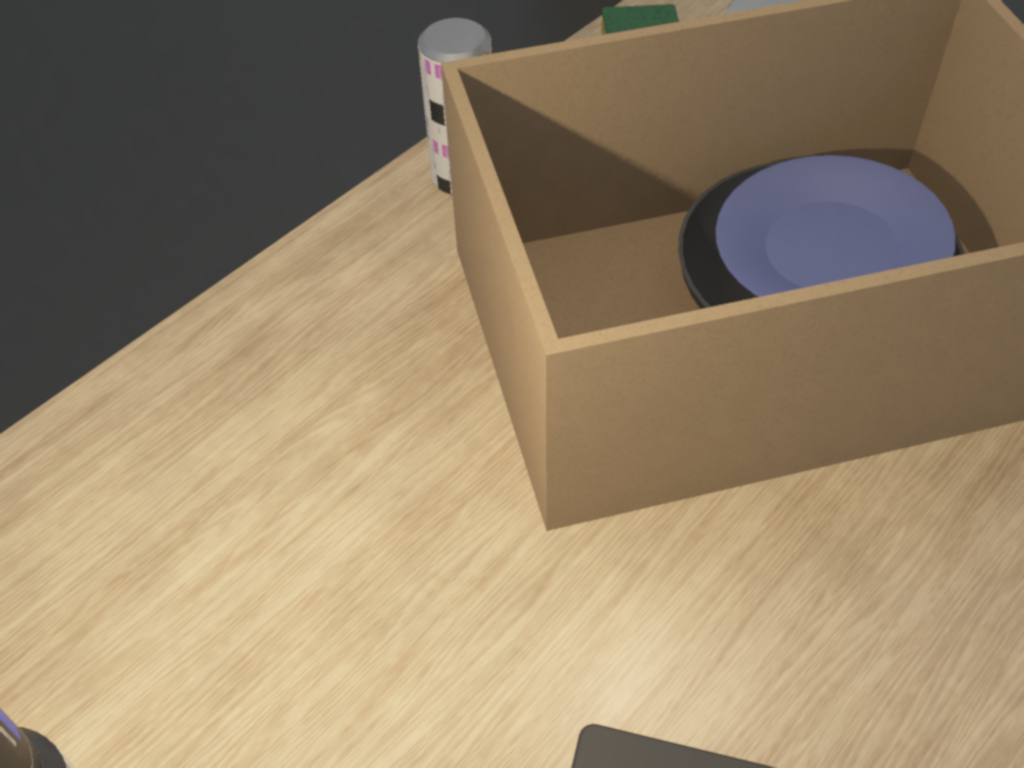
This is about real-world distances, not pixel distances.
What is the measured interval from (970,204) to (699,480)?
0.320 metres

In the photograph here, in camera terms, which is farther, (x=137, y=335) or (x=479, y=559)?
(x=137, y=335)

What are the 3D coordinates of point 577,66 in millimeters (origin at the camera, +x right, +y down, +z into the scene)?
(44, -212, 752)

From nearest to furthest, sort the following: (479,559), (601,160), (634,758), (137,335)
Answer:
1. (634,758)
2. (479,559)
3. (601,160)
4. (137,335)

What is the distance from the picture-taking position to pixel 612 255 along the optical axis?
2.801 feet

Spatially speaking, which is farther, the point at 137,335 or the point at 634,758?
the point at 137,335

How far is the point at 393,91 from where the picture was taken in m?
2.155

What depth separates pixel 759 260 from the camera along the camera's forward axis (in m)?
0.791

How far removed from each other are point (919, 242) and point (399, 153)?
1.387 metres

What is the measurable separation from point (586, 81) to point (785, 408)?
10.41 inches

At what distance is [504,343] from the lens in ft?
2.344

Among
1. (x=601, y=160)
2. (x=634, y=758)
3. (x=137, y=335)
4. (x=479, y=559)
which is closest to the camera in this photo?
(x=634, y=758)

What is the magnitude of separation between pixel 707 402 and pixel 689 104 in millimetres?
263

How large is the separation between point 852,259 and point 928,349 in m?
0.146

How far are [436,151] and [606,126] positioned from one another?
0.481 ft

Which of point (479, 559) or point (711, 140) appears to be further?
point (711, 140)

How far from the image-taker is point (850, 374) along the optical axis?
656mm

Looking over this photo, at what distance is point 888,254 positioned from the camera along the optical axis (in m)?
0.785

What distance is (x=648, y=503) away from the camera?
2.332 feet

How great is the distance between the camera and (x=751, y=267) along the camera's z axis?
0.782 meters

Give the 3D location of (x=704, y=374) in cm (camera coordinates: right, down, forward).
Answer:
(10.6, -0.5, 62.0)

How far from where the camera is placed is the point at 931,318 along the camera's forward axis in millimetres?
634

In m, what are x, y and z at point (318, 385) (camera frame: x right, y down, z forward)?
(-0.135, 0.001, 0.785)
